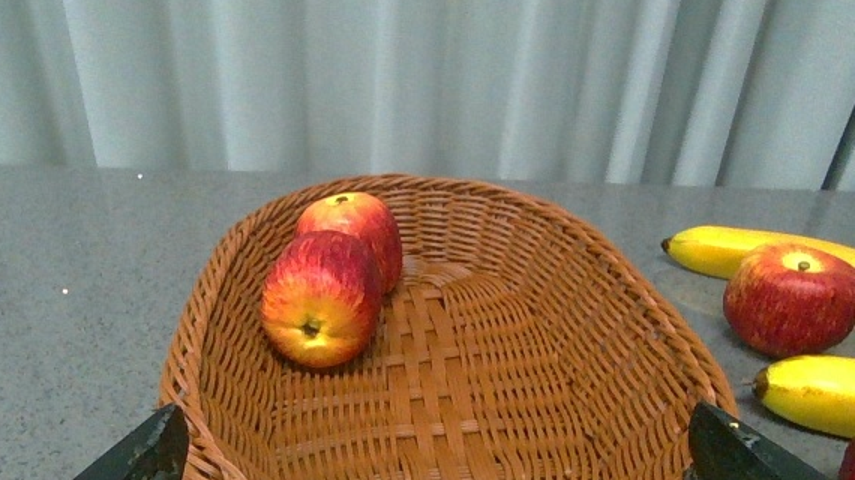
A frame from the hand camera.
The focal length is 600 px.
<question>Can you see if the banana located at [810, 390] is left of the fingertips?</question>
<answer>no</answer>
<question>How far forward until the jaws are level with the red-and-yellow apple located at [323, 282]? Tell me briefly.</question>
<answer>19.0 cm more.</answer>
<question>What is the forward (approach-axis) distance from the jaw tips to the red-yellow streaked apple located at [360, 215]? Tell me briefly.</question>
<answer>The red-yellow streaked apple located at [360, 215]: 26.6 cm.</answer>
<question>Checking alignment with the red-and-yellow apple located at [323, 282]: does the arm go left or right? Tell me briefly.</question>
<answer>left</answer>
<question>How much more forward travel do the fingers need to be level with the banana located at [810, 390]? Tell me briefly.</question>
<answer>Roughly 16.4 cm.</answer>
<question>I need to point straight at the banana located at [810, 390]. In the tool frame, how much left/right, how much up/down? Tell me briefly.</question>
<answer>Move 22.0 cm right and 13.2 cm down.</answer>
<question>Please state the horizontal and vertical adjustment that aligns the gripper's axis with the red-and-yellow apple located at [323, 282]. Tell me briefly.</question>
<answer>Move 3.5 cm left and 8.2 cm down.</answer>
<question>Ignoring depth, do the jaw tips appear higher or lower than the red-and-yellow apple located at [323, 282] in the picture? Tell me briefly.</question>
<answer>In the picture, the jaw tips appear lower than the red-and-yellow apple located at [323, 282].</answer>
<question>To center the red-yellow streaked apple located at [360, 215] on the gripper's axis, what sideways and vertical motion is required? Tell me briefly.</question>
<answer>You'd move 1.7 cm left and 7.7 cm down.</answer>
